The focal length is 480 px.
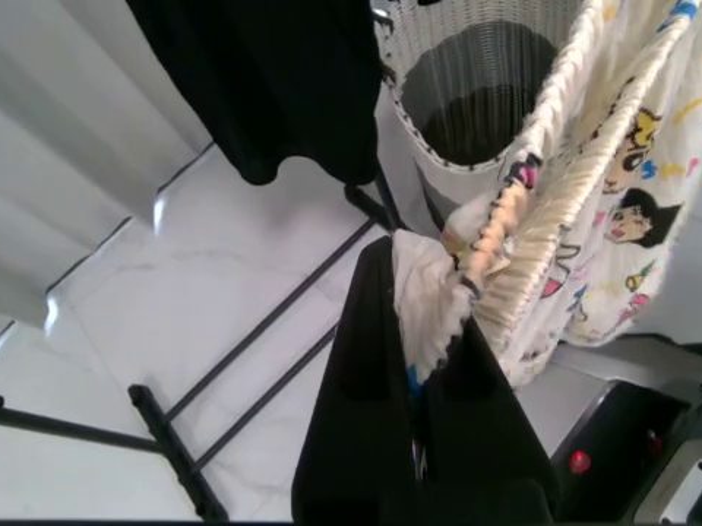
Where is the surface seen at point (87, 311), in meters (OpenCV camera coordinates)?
(-0.723, 0.135, 1.307)

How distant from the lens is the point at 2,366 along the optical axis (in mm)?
1293

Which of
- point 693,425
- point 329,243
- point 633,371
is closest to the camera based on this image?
point 693,425

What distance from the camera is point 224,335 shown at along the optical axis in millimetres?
1159

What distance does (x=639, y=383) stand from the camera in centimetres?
64.8

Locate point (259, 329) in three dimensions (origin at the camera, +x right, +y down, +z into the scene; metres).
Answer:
(-0.217, 0.159, 1.139)

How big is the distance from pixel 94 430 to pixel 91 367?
17.21 inches

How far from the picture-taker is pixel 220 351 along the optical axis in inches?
45.00

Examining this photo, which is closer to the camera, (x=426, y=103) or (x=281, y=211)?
(x=426, y=103)

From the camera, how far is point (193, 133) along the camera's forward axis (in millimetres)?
1409

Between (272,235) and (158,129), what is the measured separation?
450 millimetres

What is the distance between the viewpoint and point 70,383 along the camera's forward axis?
1212 millimetres

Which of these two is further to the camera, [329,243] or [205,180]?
[205,180]

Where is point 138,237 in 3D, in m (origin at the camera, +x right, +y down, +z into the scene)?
(-0.615, -0.074, 1.384)

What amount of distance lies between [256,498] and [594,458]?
0.65 metres

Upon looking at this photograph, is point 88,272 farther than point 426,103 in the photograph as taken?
Yes

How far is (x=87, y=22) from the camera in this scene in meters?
1.03

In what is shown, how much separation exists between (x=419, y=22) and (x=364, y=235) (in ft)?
1.59

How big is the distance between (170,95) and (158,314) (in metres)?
0.59

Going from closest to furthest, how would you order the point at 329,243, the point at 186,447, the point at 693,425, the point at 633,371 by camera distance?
1. the point at 693,425
2. the point at 633,371
3. the point at 186,447
4. the point at 329,243

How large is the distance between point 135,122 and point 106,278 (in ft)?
1.45

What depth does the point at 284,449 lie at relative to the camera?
39.15 inches

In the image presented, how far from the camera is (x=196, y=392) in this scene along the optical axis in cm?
110.5
